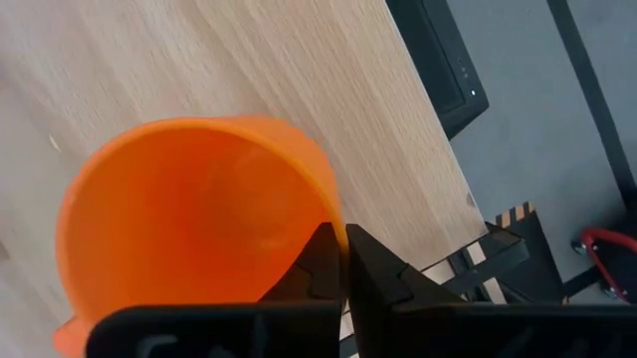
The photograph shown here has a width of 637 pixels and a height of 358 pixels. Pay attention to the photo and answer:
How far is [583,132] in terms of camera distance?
1.19m

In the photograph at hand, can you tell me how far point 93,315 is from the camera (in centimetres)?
9.6

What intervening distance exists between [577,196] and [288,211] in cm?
146.3

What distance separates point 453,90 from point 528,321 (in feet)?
2.35

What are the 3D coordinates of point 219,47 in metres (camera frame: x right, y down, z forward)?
(-0.054, -0.076, 0.181)

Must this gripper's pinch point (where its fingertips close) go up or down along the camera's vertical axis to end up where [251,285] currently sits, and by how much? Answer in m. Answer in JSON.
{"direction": "down", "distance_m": 0.026}

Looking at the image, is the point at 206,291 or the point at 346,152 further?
the point at 346,152

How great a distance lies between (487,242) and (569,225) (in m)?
1.35

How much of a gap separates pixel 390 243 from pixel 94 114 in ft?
0.62

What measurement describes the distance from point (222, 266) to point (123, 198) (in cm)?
5.3

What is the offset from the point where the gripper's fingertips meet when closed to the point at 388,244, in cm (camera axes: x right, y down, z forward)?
(3.6, 2.2, 9.7)

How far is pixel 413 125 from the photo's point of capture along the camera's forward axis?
0.20 metres

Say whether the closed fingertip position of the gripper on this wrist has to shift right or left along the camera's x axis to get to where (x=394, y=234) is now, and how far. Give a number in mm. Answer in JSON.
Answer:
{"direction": "right", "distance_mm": 40}

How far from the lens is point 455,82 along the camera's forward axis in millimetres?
669

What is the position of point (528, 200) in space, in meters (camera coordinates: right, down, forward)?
(0.789, 0.071, 1.191)

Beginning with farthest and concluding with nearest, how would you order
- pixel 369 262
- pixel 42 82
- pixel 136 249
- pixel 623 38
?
pixel 623 38 → pixel 42 82 → pixel 136 249 → pixel 369 262

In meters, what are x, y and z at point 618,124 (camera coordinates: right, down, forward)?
(1.137, -0.212, 1.202)

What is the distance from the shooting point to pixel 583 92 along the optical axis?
1.17 metres

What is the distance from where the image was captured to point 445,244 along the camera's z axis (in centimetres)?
21.0

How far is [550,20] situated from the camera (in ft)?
3.71

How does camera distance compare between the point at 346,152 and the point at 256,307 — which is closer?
the point at 256,307

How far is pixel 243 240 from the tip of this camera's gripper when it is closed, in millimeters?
68

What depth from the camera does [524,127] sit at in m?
1.16

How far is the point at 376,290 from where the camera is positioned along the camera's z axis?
0.07 m

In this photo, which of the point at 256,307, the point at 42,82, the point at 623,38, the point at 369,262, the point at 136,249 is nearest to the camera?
the point at 256,307

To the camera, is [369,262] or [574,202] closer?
[369,262]

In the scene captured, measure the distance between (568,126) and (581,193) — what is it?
0.26 metres
